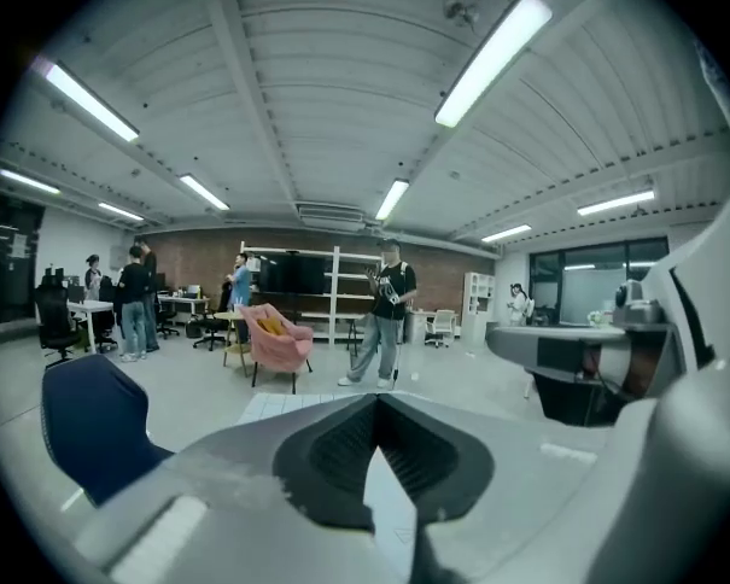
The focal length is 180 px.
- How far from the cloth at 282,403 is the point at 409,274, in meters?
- Around 1.61 m, point to point.
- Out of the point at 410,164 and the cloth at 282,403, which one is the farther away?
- The point at 410,164 is further away.
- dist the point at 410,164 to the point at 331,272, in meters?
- My estimate is 2.45 m.
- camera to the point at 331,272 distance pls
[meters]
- 3.75 m or so.
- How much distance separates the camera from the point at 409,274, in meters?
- The depth is 1.85 m.
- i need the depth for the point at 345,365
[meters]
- About 2.54 m.
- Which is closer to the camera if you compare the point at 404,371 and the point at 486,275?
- Going with the point at 404,371.
